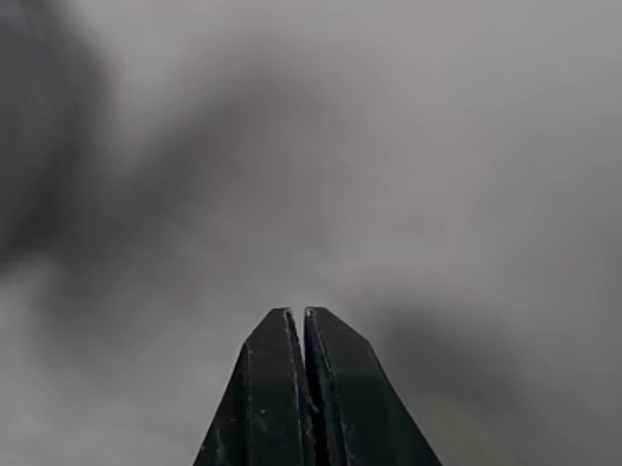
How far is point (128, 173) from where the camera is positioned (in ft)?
0.496

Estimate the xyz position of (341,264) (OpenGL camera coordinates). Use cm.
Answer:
(0.6, -0.6, -13.6)

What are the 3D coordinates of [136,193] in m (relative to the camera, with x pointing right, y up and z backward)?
(-0.040, 0.009, -0.149)

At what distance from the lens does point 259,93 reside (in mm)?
156

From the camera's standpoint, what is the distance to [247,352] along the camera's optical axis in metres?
0.082

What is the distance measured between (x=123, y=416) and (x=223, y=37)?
0.305 ft

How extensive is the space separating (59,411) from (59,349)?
14 millimetres

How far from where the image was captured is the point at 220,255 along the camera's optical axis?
0.144 metres

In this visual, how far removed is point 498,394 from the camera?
0.119 metres

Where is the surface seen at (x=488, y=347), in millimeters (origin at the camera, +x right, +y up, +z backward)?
(32, -21, -124)

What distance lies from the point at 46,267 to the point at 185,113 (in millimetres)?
49

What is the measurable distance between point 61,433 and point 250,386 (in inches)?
2.89

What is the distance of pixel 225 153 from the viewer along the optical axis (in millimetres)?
153

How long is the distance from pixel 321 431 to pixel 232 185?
8.5 cm

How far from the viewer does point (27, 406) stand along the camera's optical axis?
0.133 m

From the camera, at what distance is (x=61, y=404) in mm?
132

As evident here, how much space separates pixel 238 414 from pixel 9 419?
8.3 cm

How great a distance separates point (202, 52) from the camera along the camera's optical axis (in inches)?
6.32
